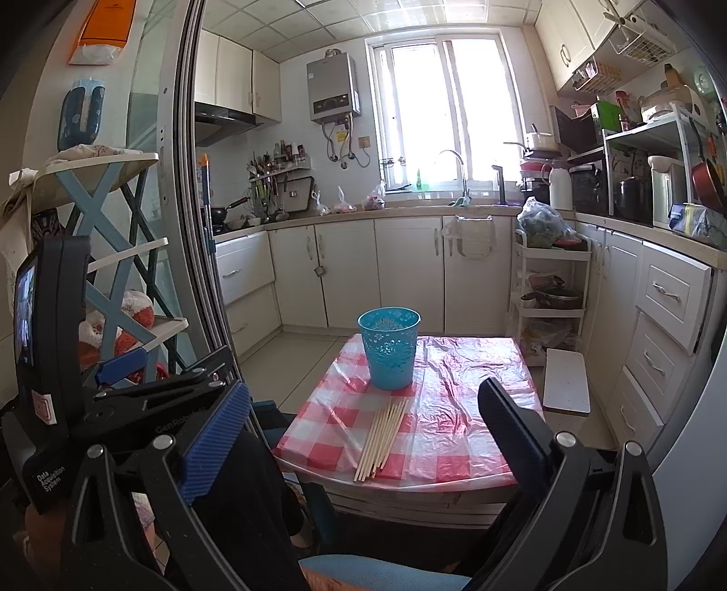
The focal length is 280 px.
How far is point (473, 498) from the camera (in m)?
0.347
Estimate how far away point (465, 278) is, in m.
1.410
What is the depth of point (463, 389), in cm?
57.5
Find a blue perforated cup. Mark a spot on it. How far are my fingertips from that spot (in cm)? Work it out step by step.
Where the fingertips would meet: pixel (366, 381), depth: about 12.9 cm
Blue perforated cup: pixel (390, 362), depth: about 57.7 cm
Ahead = object depth - fingertip depth = 57.7 - 12.9 = 44.8 cm
Right of the fingertips: about 5.4 cm
Down from the fingertips: about 8.5 cm
Total distance = sqrt(ahead^2 + right^2 + down^2) = sqrt(44.8^2 + 5.4^2 + 8.5^2) = 45.9 cm
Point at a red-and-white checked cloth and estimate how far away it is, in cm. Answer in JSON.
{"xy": [445, 448], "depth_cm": 42.2}
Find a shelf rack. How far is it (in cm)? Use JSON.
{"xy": [523, 253], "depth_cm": 105.4}
